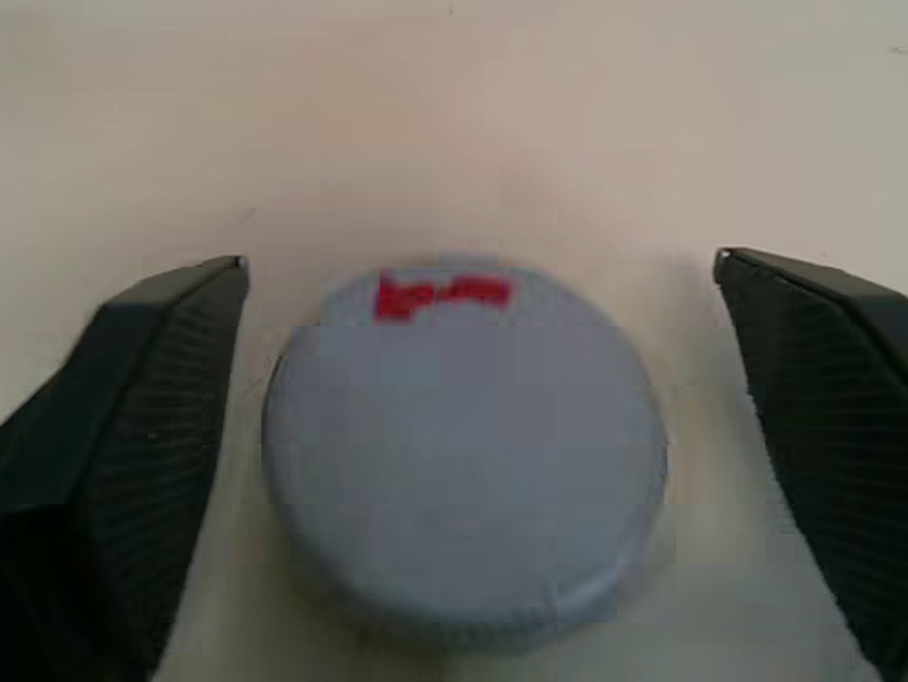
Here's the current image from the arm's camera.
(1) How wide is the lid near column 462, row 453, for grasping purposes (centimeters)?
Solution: About 4.2 cm.
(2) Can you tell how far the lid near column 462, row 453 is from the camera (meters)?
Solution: Depth: 0.074 m.
